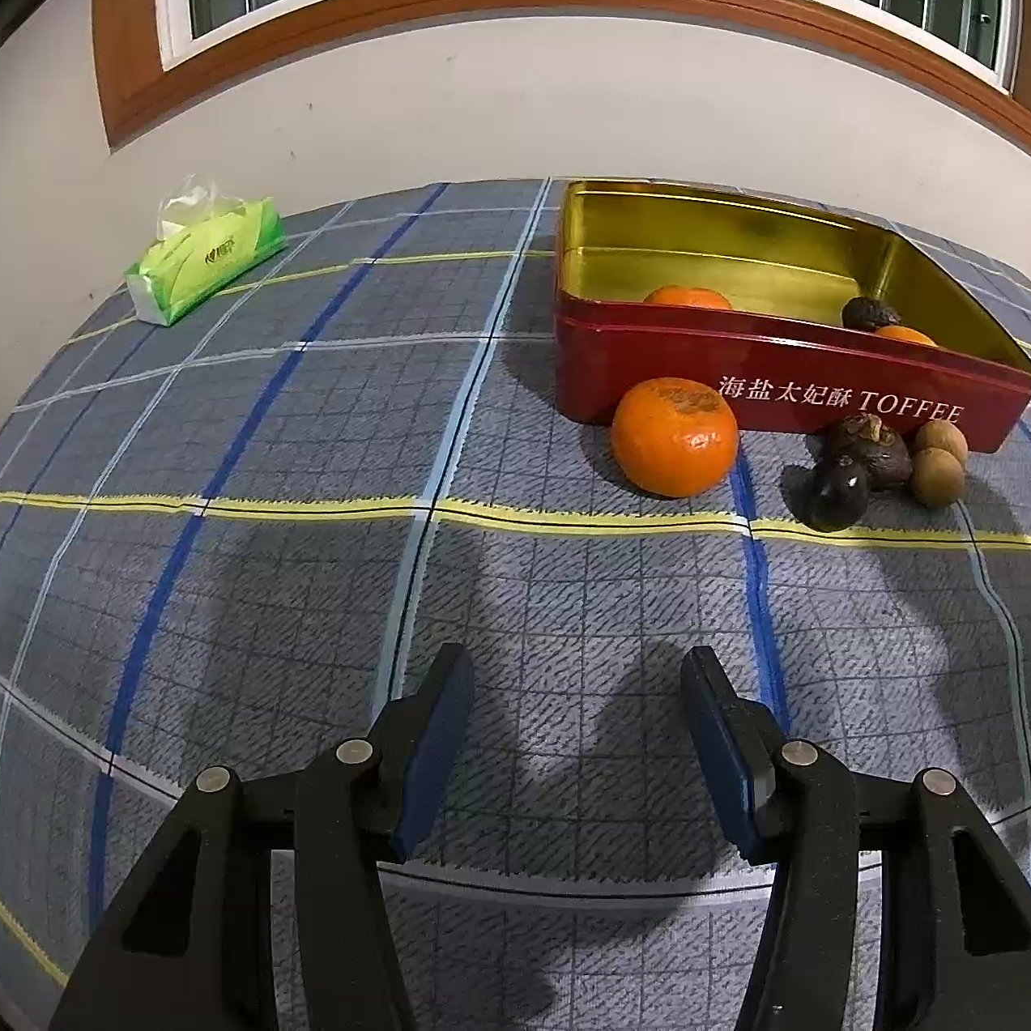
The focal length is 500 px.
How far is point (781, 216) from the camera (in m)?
0.261
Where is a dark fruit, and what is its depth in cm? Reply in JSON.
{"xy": [839, 487], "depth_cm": 14.7}
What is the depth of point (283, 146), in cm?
43.7
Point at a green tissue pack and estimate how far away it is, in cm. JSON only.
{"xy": [214, 236], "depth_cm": 26.9}
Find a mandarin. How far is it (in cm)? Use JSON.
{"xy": [673, 436], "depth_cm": 14.6}
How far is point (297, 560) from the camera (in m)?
0.149
